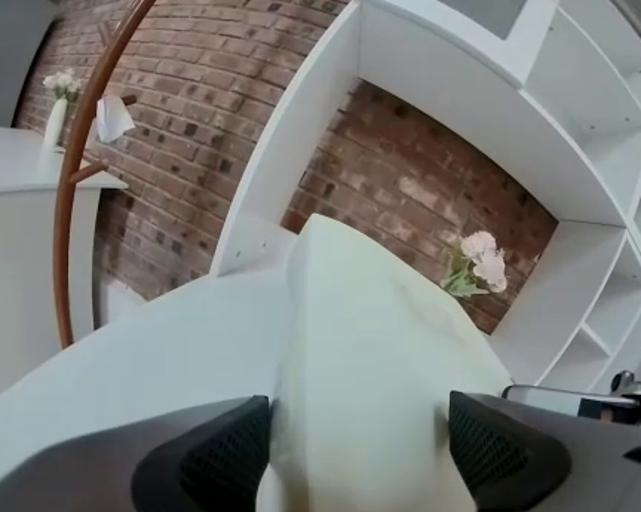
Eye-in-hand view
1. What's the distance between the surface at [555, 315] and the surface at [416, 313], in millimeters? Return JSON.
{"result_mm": 541}
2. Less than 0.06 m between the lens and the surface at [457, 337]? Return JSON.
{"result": false}
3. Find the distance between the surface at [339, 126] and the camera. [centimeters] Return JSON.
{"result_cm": 57.4}
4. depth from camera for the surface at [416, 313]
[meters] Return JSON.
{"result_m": 0.131}
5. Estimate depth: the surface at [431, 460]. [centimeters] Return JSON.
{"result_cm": 6.5}
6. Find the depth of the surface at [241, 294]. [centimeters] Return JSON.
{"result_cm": 35.1}
